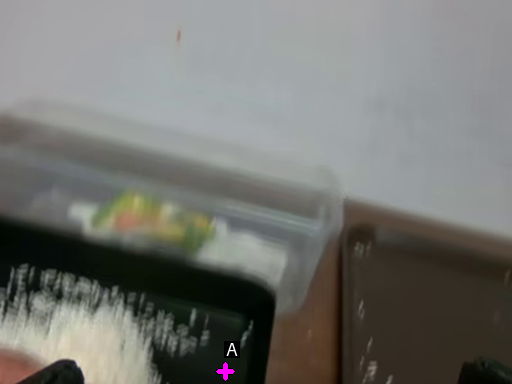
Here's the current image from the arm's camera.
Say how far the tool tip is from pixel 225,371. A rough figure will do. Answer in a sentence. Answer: The gap from the gripper tips to pixel 225,371 is around 9 inches.
